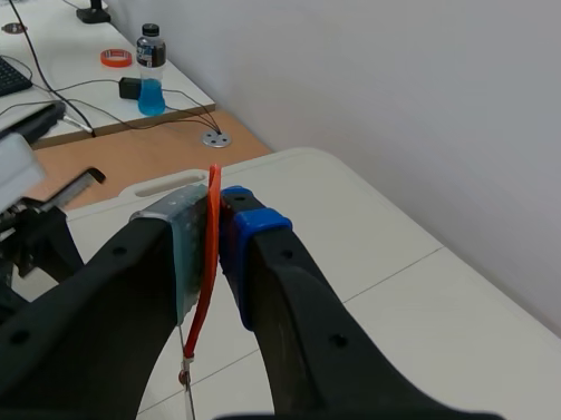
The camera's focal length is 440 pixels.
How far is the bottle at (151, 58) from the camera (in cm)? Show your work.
Real size ≈ 22.4 cm
Edge pixels: (151, 23), (151, 115)
Size in the image = 115 − 23 = 92 px
Depth = focal length × real size ÷ size in the image = 440 × 22.4 ÷ 92 = 107.1 cm
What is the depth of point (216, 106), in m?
1.210
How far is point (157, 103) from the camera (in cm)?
112.0
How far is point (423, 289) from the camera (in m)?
0.532
